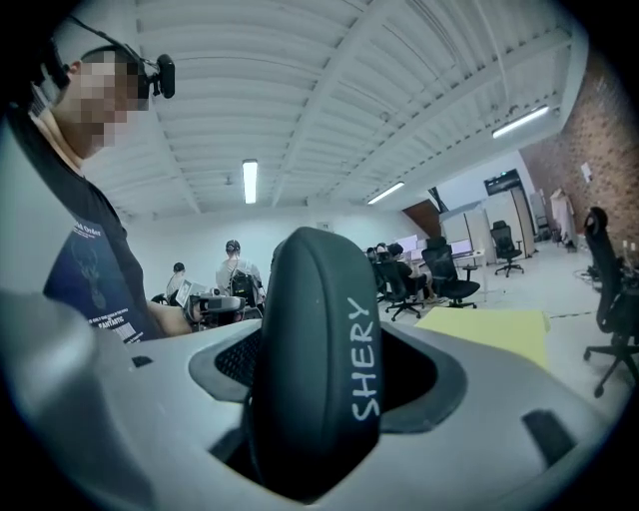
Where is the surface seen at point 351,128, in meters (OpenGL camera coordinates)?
(0.455, 1.776, -1.806)

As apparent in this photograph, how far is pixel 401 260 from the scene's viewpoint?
2.08m

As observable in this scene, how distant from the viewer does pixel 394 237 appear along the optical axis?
5.15 m

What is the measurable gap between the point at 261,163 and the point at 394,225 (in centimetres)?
489.4

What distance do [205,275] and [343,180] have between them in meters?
3.76

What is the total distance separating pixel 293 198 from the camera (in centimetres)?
386.0

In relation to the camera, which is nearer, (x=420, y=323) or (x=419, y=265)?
(x=420, y=323)

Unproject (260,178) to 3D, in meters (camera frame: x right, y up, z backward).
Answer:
(-1.148, 1.391, -2.605)

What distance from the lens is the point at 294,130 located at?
169.1 cm

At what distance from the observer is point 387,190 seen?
3.36 m

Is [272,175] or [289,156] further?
[272,175]

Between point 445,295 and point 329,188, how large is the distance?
10.894 feet

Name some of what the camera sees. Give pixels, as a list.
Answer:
- table (489, 329)
- black oval case (305, 299)

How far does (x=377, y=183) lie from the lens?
3785mm

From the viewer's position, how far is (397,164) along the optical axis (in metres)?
2.93

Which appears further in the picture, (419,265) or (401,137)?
(419,265)

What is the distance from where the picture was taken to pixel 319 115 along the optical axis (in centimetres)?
151.7

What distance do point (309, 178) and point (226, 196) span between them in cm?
184.8
